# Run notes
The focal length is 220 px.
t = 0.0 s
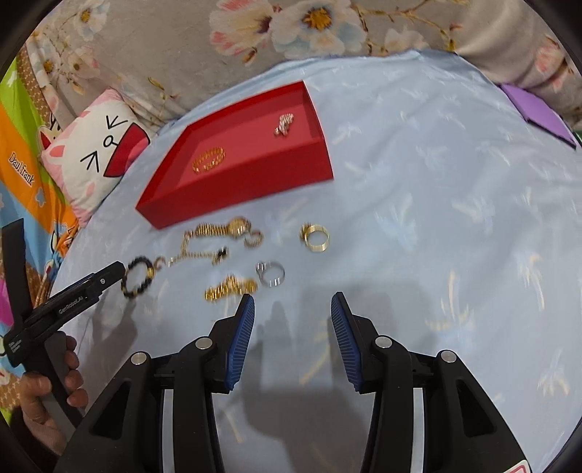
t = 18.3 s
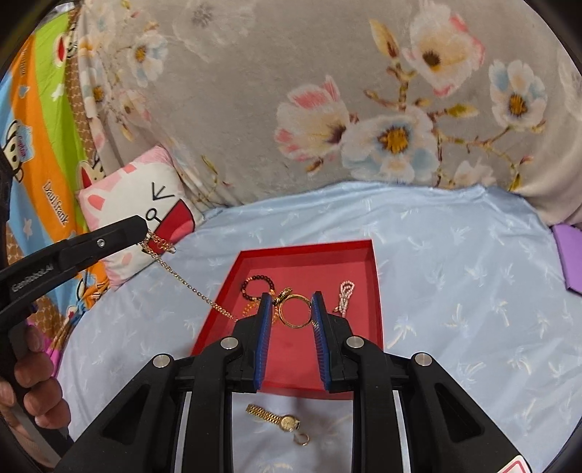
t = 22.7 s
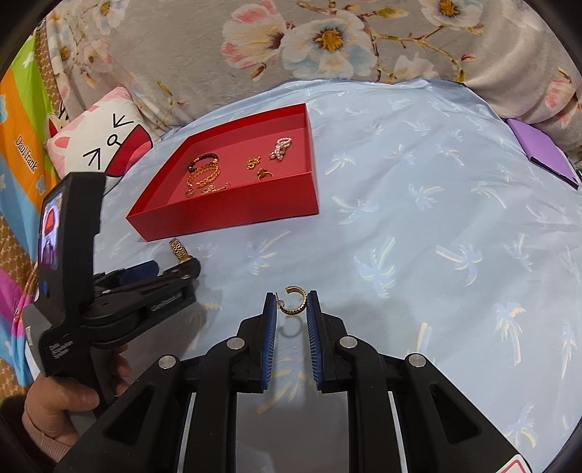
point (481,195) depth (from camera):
188 mm.
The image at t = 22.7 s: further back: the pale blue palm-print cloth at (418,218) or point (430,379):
The pale blue palm-print cloth at (418,218).
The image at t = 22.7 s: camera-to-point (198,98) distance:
514 mm.
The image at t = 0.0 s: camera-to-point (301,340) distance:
143 mm.
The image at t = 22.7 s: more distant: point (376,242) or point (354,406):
Point (376,242).
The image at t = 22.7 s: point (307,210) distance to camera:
221 mm.
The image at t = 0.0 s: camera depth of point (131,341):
183 mm.
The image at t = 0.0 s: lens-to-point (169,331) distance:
177 mm.
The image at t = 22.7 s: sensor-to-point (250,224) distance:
240 mm.
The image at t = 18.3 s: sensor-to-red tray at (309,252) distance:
390 mm.
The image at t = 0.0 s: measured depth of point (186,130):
363 mm.
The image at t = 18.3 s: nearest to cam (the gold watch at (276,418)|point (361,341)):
Point (361,341).
